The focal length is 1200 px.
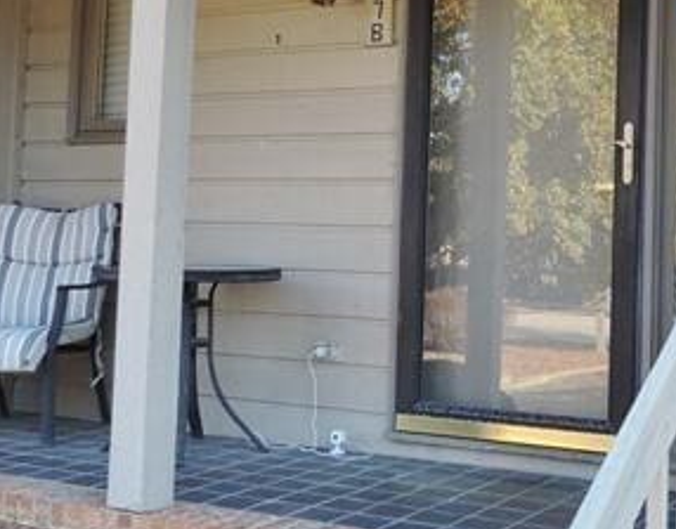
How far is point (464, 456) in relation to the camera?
408 cm

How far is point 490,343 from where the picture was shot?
4.11 metres

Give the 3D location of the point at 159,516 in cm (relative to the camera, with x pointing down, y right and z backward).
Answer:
(66, -47, -323)

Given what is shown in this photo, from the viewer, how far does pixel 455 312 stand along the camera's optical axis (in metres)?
4.18

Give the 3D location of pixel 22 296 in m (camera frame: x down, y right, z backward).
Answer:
(0.12, -1.21, -4.70)

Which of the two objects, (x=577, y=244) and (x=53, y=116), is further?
(x=53, y=116)

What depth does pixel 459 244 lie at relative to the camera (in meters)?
4.17

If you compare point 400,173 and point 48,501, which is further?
point 400,173

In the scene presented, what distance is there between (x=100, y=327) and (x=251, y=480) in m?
1.27

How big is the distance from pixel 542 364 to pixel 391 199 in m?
0.79

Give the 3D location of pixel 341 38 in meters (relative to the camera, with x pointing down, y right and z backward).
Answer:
(-0.83, 0.01, -4.36)

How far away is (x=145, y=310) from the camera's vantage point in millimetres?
3277

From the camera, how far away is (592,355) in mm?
3905

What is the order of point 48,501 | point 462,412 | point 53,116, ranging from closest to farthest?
point 48,501, point 462,412, point 53,116

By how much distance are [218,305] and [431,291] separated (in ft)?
2.98

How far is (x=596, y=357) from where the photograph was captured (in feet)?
12.8

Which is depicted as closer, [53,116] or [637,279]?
[637,279]

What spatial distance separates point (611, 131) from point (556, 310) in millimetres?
624

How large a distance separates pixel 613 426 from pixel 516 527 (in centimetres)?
75

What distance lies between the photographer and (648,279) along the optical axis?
3.74m

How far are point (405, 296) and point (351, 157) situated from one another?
0.55 m

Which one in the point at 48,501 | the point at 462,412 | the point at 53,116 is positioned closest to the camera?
the point at 48,501

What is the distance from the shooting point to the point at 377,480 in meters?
3.80
